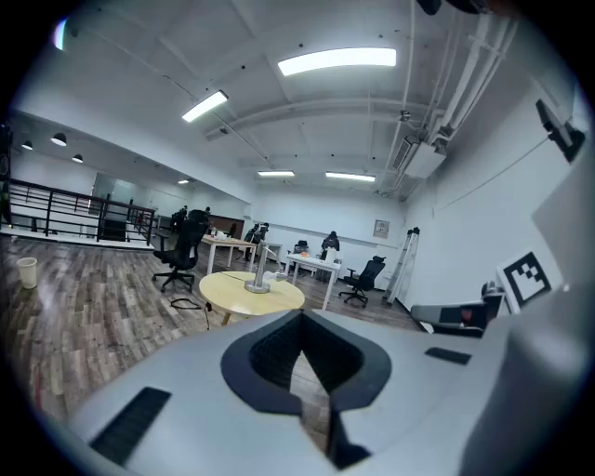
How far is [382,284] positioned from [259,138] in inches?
222.45

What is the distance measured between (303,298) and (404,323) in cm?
252.5

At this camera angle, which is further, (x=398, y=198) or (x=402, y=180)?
(x=398, y=198)

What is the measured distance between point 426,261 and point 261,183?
20.365 feet

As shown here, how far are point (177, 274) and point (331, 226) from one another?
432.3 cm

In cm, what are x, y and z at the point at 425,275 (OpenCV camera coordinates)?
(247.5, 71.9, 217.9)

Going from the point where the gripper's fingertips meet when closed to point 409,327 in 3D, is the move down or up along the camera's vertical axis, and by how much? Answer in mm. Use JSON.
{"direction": "down", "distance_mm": 1470}

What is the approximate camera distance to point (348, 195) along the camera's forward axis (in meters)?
4.596

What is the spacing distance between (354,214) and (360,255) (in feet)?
4.489

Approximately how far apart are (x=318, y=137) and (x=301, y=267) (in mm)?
4003

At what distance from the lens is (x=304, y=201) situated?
511.9cm

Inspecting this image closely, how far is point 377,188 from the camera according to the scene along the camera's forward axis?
3704mm

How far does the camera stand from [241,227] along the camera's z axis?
569.9 cm

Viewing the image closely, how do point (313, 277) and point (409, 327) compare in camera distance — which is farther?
point (313, 277)

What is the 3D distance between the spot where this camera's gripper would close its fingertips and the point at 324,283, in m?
3.993

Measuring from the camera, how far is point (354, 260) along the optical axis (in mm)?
4359

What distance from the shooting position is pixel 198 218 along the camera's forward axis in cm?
162.7

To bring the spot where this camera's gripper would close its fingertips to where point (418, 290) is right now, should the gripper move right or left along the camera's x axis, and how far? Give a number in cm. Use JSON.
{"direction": "right", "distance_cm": 243.1}

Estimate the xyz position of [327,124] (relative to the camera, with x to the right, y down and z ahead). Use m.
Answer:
(0.584, -2.422, 2.429)

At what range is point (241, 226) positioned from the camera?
5699mm

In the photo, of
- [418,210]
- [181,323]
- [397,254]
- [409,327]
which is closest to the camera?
[181,323]

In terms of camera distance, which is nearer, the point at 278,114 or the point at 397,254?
the point at 278,114

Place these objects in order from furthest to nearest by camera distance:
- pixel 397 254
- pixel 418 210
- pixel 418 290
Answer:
pixel 397 254
pixel 418 210
pixel 418 290

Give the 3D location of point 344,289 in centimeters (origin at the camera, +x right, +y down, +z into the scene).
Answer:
(119.8, 135.5, 356.0)

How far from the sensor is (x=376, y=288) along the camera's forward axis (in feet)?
13.207

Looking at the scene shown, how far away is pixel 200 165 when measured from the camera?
133.53 inches

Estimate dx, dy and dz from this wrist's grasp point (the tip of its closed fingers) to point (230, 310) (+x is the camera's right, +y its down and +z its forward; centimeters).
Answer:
(-29.3, 24.1, 39.4)
